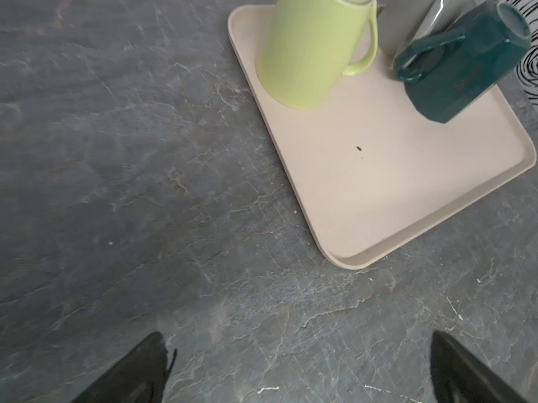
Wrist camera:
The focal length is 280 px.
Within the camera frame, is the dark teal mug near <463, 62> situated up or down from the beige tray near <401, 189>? up
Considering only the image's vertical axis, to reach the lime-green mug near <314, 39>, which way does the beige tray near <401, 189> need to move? up
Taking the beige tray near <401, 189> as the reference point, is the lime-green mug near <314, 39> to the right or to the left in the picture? left
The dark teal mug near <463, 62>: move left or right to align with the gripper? left
